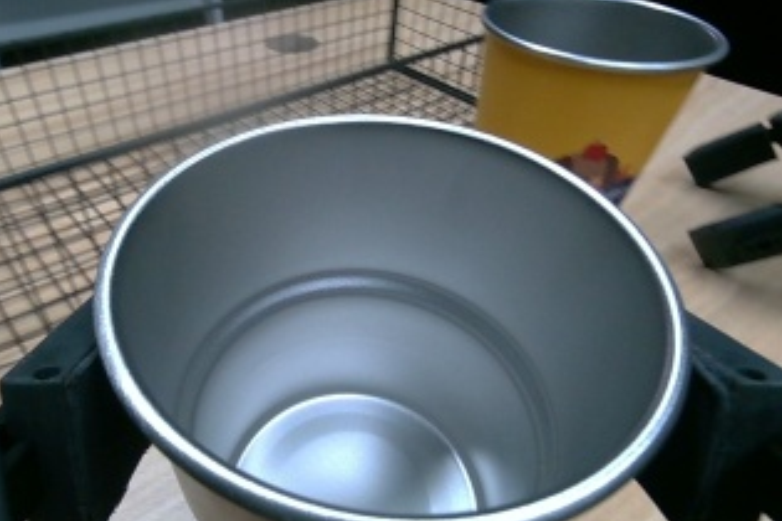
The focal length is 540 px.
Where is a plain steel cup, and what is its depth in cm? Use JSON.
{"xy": [391, 321], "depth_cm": 11.2}
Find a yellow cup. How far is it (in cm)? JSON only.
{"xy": [557, 73], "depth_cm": 18.2}
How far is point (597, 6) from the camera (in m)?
0.231
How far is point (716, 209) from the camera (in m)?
0.311
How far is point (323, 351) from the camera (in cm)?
11.7
